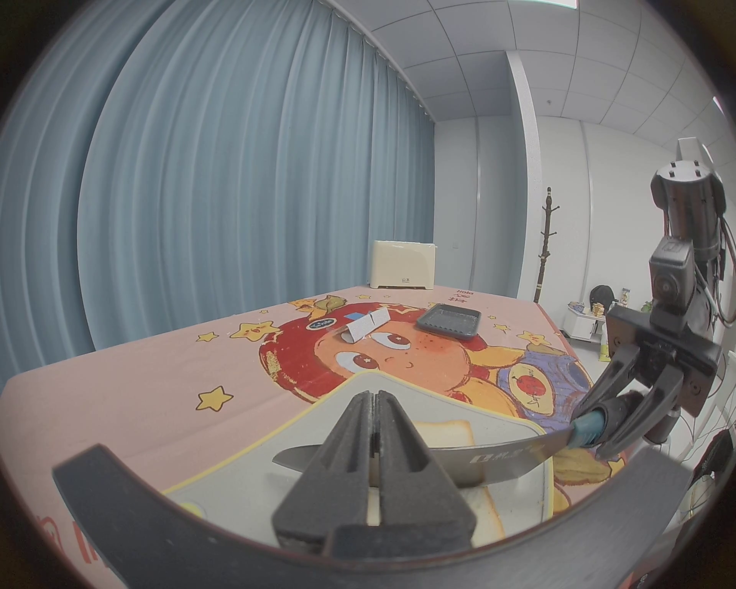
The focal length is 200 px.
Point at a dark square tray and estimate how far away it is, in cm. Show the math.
Pixel: (447, 320)
Endpoints: (421, 315), (478, 327)
Span in the image = sqrt((478 - 421)**2 + (327 - 315)**2) = 58 px
Physical span ~ 11.3 cm
Distance from the camera = focal length * physical span / span in the image = 200 * 11.3 / 58 = 39.0 cm
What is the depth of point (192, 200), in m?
0.558
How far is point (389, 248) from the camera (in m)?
0.642
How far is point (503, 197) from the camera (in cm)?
212.5
